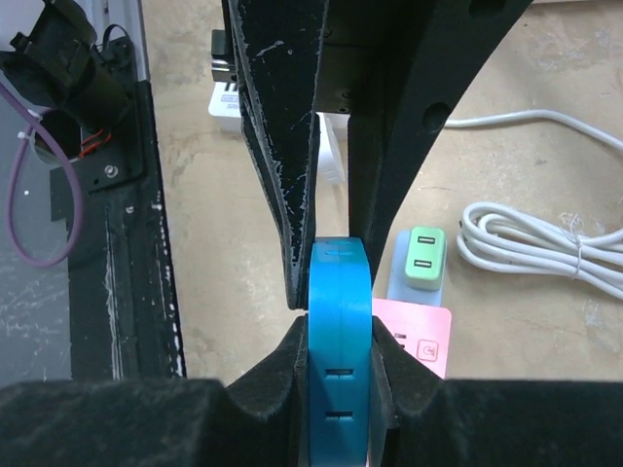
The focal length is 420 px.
- Depth of the spot at pixel 72,139 from the viewer, in centimeters?
= 49.8
- Depth of the spot at pixel 254,51 from the viewer, in centimeters?
= 9.7
- Relative to the camera, is the spot at pixel 622,89 farther off than the spot at pixel 277,137?
= Yes.
- Camera-to-spot at pixel 407,47 range, in centimeters?
= 10.3
